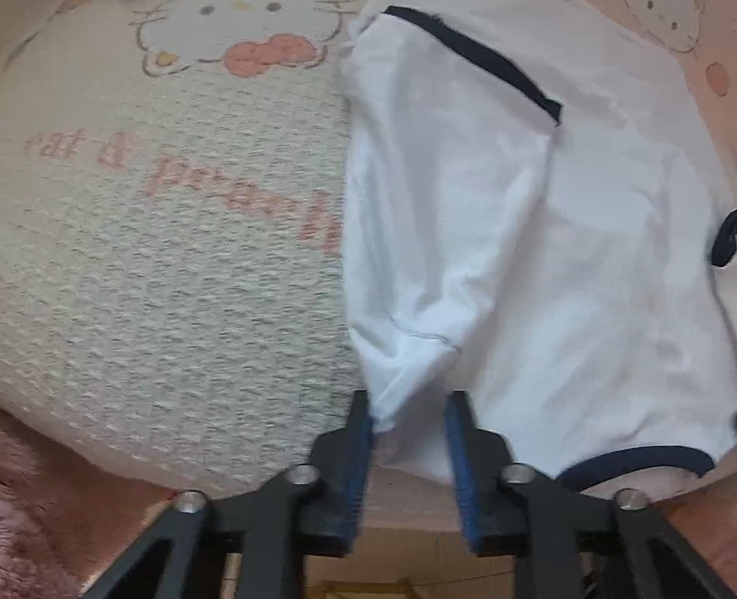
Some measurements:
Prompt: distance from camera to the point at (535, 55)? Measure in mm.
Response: 222 millimetres

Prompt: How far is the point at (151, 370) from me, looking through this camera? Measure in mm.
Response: 132 millimetres

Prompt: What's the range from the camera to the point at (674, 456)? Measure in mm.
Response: 137 millimetres

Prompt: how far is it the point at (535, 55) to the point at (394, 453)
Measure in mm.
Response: 286 millimetres

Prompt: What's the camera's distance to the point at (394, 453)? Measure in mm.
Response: 125 millimetres

